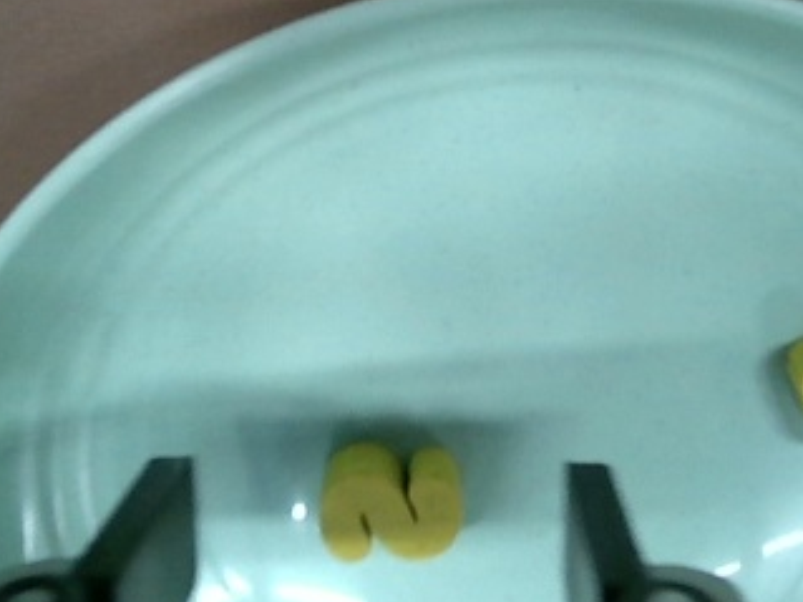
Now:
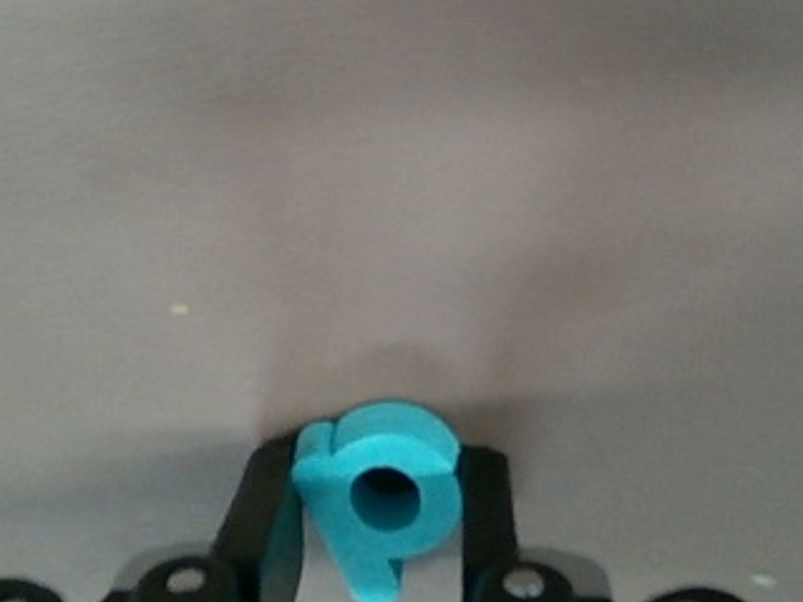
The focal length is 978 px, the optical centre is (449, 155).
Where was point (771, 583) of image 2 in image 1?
out of view
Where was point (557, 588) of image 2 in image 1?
on the gripper
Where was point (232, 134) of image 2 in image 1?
out of view
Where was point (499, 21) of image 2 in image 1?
out of view
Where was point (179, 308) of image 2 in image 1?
out of view
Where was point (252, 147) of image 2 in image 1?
out of view
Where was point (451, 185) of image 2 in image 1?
out of view
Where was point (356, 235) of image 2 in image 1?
out of view
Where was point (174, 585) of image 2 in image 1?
on the gripper
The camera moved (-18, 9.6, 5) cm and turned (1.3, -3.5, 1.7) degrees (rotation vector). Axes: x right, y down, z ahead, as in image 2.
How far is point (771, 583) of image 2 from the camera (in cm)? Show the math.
Match in image 1: out of view, so can't triangulate
Depth by eye ≈ 16.8 cm
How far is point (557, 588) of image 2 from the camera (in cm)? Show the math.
Match in image 1: it moves with the camera, so can't triangulate
Depth by eye ≈ 11.7 cm
